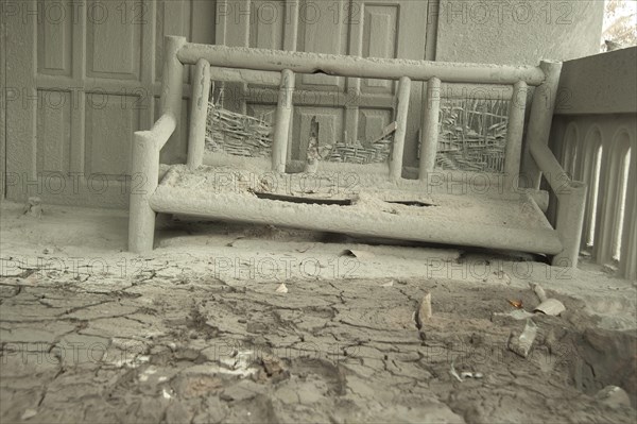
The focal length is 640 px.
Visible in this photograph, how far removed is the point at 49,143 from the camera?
565 centimetres

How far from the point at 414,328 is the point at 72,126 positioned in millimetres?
3944

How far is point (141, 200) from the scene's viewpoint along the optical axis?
4105 mm

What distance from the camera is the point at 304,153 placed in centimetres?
552

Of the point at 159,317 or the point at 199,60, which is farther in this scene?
the point at 199,60

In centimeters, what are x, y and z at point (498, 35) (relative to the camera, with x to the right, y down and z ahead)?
(151, -148, 534)

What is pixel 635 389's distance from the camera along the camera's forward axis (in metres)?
2.56

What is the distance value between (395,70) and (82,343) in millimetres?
3029

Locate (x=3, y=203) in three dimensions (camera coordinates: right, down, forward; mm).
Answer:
(-2737, -74, 5539)

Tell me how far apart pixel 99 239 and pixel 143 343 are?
2.06 meters

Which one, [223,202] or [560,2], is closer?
[223,202]

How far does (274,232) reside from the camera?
464 centimetres

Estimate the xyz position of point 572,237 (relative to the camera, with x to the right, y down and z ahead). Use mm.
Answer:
(1626, 163, 4074)

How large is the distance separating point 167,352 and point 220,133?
8.31ft

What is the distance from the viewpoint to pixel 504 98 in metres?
4.81

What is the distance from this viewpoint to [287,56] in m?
4.67

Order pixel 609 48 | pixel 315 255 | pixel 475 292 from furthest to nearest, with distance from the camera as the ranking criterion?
1. pixel 609 48
2. pixel 315 255
3. pixel 475 292

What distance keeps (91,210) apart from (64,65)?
130cm

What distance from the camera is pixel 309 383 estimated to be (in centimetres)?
240

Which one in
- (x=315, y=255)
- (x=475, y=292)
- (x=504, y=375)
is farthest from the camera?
(x=315, y=255)

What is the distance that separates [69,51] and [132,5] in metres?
0.69

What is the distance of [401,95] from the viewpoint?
471 centimetres
